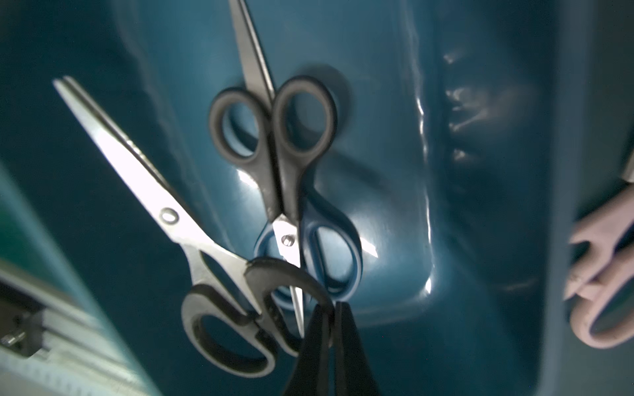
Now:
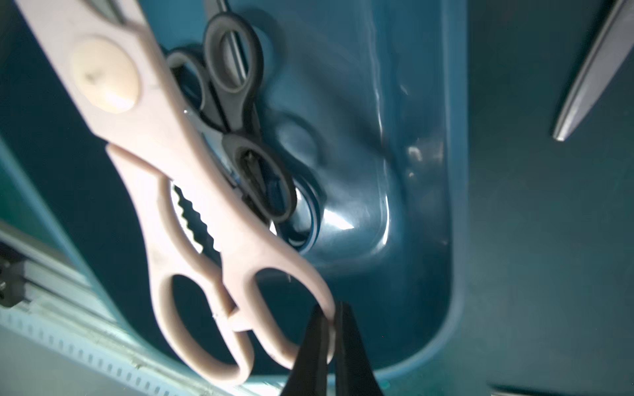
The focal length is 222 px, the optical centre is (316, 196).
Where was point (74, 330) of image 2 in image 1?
[93, 378]
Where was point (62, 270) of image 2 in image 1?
[81, 319]
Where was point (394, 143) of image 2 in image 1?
[440, 189]
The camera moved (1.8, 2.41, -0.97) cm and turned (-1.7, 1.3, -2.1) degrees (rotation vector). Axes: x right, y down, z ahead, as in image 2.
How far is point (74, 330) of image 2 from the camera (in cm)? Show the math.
In image 1: (93, 378)
Lens distortion: small, but non-square pixels can throw off triangulation
Depth by eye ~ 22.9 cm
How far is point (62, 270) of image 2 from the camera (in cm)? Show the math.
In image 1: (81, 319)
Lens distortion: small, but non-square pixels can throw off triangulation
Depth by eye ~ 20.2 cm
